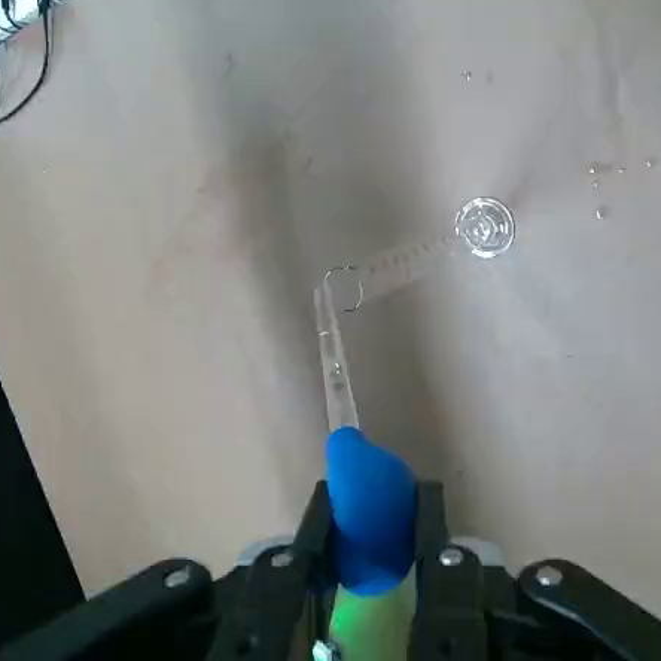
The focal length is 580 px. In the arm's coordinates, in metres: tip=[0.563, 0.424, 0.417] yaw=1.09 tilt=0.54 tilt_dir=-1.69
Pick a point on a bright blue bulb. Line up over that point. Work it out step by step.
Bright blue bulb: pixel (363, 496)
Spot straight below the gripper: (640, 243)
Offset right in the picture ~ 0.007 m (measured in the arm's xy plane; from this camera angle, the point appears left of the landing spot)
Offset up in the picture ~ 0.017 m (measured in the arm's xy plane; from this camera angle, the point appears below the landing spot)
Picture right, in the arm's axes = (cos(yaw), sin(yaw)) = (cos(1.09), sin(1.09)) = (0.462, 0.887)
Picture up, in the arm's axes = (-sin(yaw), cos(yaw)) = (-0.887, 0.462)
Move = offset right * picture right + offset up * picture up = 0.007 * (0.462, 0.887) + 0.017 * (-0.887, 0.462) = (-0.012, 0.014) m
Goal = tip + move = (0.563, 0.424) + (-0.012, 0.014) = (0.551, 0.438) m
Distance to move = sqrt((-0.012)**2 + 0.014**2) = 0.018 m
Lined up before moving (within 0.02 m)? 0.018 < 0.02, so yes
